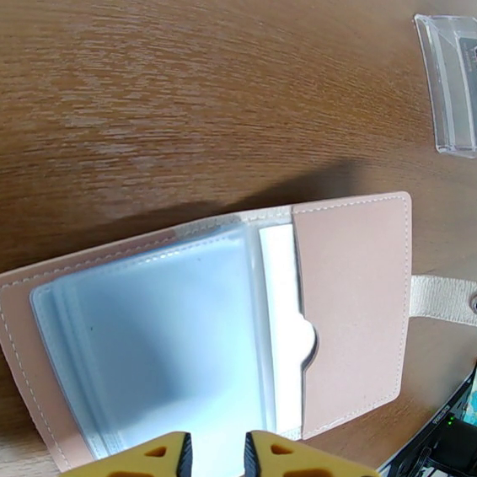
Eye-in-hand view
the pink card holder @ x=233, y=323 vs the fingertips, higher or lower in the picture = higher
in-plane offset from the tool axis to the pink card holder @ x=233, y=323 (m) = 0.001 right, 0.017 up
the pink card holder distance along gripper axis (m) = 0.032
